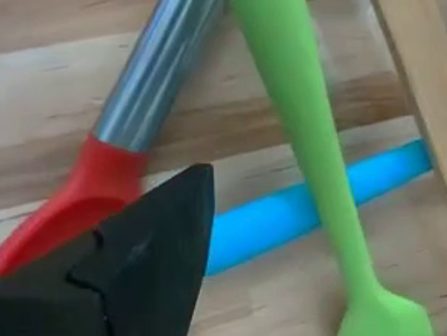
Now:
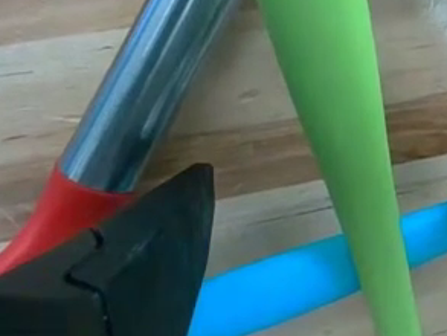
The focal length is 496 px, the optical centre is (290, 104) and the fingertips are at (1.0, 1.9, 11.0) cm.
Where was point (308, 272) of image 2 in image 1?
[283, 212]
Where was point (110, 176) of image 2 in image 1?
[130, 142]
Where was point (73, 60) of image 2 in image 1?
[98, 56]
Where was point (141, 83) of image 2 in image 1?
[149, 72]
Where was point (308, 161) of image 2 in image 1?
[279, 128]
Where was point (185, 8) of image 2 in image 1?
[181, 15]
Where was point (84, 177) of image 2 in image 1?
[110, 145]
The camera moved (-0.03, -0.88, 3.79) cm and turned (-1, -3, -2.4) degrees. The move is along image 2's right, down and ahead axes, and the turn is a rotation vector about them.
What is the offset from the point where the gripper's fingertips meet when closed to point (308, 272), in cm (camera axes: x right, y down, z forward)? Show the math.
Match in image 1: (283, 212)
Lens distortion: small
Corrected for the turn = (283, 212) rotated by (1, 3, 2.4) degrees = (305, 203)
Parallax in y = 203 - 272 = -69 px
Pixels from centre = 203 - 104 = 99 px
Depth = (focal length * move down - pixels from centre * move ahead) / parallax = (496 * (-0.88) - 99 * 3.79) / (-69) = (-436.48 - 375.21) / (-69) = -811.69 / (-69) = 11.8 cm
Right of the camera = (x - centre x) * depth / focal length = (308 - 290) * 11.8 / 496 = 0.4 cm
Down from the camera = (y - centre y) * depth / focal length = (272 - 104) * 11.8 / 496 = 4.0 cm
Offset = (right, down, depth) - fingertips = (0.4, 4.0, 11.8) - (1.0, 1.9, 11.0) = (-0.6, 2.1, 0.8) cm
Between the fingers? no
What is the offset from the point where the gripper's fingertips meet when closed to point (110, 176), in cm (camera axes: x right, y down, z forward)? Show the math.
Match in image 1: (130, 142)
Lens distortion: small
Corrected for the turn = (130, 142) rotated by (1, 3, 2.4) degrees = (157, 127)
Parallax in y = 127 - 176 = -49 px
Pixels from centre = 127 - 104 = 23 px
Depth = (focal length * move down - pixels from centre * move ahead) / parallax = (496 * (-0.88) - 23 * 3.79) / (-49) = (-436.48 - 87.17) / (-49) = -523.65 / (-49) = 10.7 cm
Right of the camera = (x - centre x) * depth / focal length = (110 - 290) * 10.7 / 496 = -3.9 cm
Down from the camera = (y - centre y) * depth / focal length = (176 - 104) * 10.7 / 496 = 1.6 cm
Offset = (right, down, depth) - fingertips = (-3.9, 1.6, 10.7) - (1.0, 1.9, 11.0) = (-4.9, -0.3, -0.3) cm
Between the fingers? maybe
